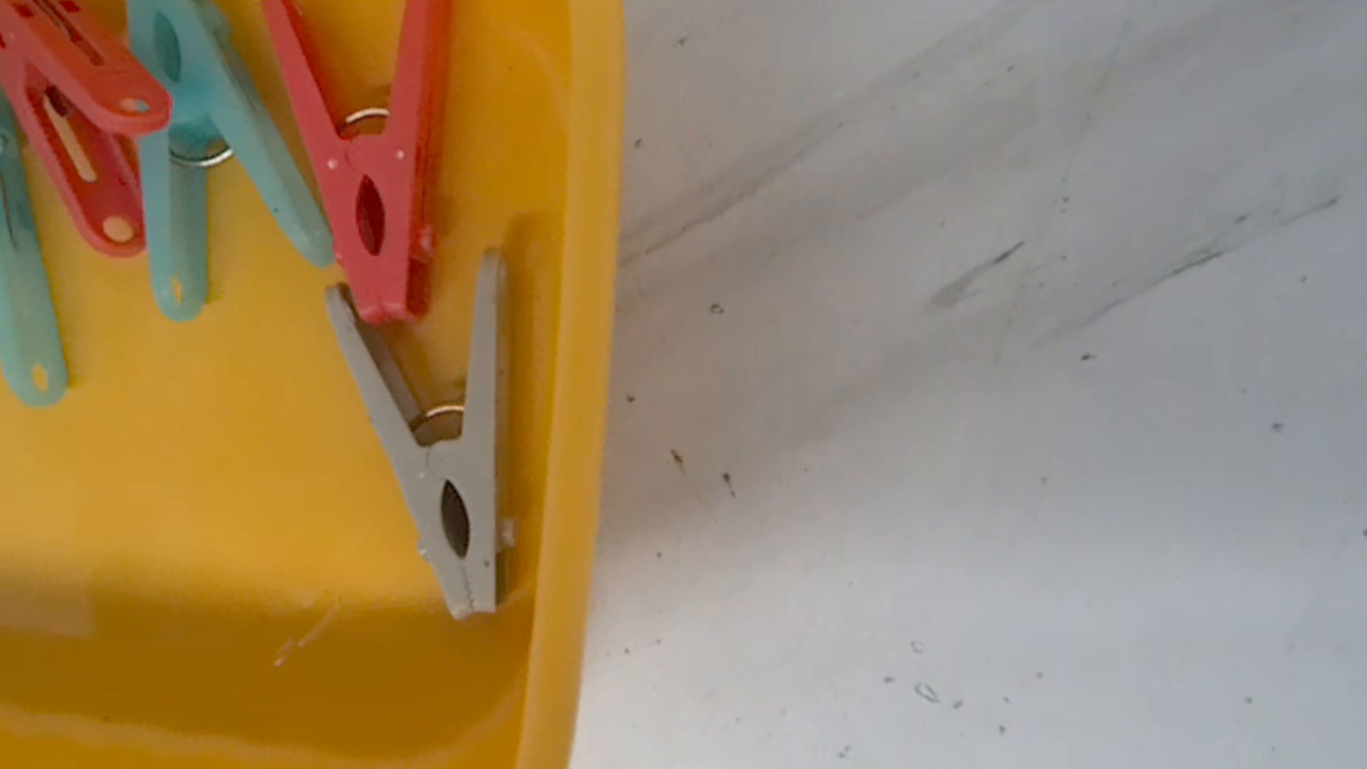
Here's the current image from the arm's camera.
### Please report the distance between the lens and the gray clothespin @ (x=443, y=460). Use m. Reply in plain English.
The estimated depth of the gray clothespin @ (x=443, y=460) from the camera is 0.184 meters.

